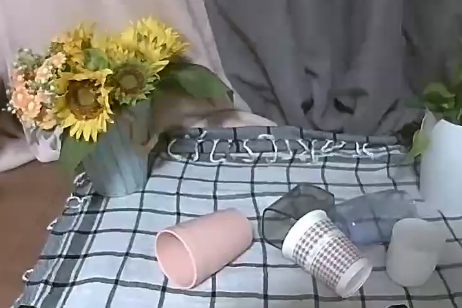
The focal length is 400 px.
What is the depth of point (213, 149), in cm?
71.7
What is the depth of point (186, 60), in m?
0.650
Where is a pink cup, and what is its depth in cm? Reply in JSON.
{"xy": [203, 245], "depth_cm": 43.4}
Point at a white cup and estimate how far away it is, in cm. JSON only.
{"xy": [411, 257], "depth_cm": 40.4}
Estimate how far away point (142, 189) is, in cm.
65.0
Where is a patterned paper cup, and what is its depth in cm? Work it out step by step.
Position in the image: (314, 242)
Endpoints: (313, 275), (343, 233)
Apparent size = √((343 − 313)² + (275 − 233)²) = 52 px
True size ≈ 5.9 cm
Distance = focal length × true size ÷ apparent size = 400 × 5.9 ÷ 52 = 45.4 cm
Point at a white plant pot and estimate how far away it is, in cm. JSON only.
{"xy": [459, 160], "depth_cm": 49.0}
